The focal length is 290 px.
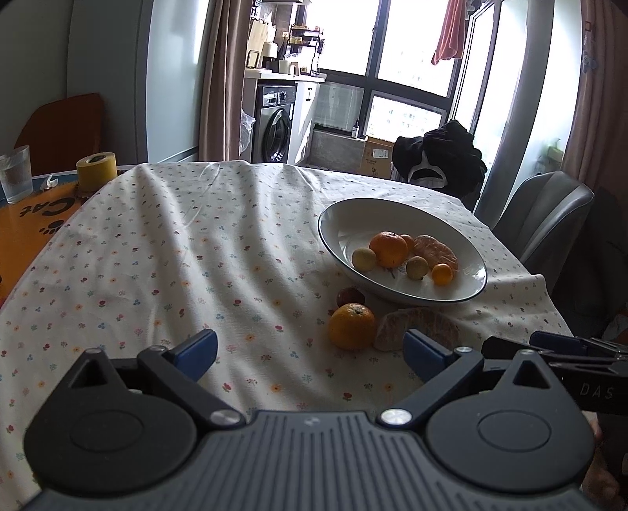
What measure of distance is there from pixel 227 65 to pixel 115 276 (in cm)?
115.0

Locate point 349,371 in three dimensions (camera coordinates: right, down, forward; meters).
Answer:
(0.031, 0.086, 0.217)

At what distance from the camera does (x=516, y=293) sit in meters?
0.325

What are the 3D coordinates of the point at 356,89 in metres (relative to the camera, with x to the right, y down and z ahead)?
(0.461, -1.712, 2.515)

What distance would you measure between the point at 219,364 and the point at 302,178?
0.390m

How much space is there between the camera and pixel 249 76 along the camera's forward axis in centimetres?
134.4

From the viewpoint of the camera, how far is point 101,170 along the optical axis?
39.3 cm

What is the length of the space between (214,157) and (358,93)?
6.564 ft

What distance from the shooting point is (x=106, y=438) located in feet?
0.141

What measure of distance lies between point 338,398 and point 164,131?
1068mm

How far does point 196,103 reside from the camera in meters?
1.026

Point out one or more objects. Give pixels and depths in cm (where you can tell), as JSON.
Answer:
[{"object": "peeled citrus", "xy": [436, 251], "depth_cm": 34.1}, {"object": "white bowl", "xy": [338, 220], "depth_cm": 35.5}, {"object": "yellow tape roll", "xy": [96, 171], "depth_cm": 38.8}, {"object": "grey chair", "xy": [546, 220]}]

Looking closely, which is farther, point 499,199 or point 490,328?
point 499,199

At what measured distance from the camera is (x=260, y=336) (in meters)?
0.231

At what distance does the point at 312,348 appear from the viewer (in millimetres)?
230

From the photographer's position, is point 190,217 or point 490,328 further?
point 190,217

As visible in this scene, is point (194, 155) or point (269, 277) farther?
point (194, 155)

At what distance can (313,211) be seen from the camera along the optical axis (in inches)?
16.35
